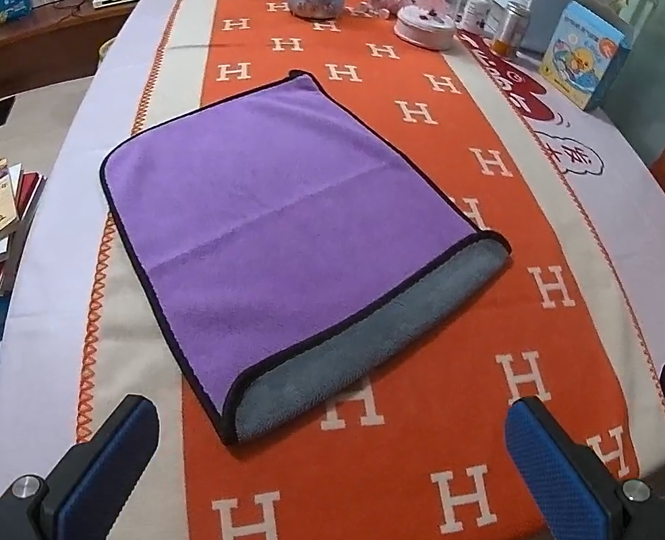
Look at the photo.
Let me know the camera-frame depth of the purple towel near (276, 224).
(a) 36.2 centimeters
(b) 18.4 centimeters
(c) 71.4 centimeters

a

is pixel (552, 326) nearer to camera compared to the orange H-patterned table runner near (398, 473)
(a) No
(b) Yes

a

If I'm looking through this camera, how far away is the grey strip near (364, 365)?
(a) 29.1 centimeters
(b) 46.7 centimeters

a

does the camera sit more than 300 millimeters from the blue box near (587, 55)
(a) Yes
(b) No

a

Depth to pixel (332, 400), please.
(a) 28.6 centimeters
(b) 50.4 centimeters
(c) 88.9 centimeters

a

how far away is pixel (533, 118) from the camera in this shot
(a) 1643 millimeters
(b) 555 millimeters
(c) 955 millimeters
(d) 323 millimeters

b

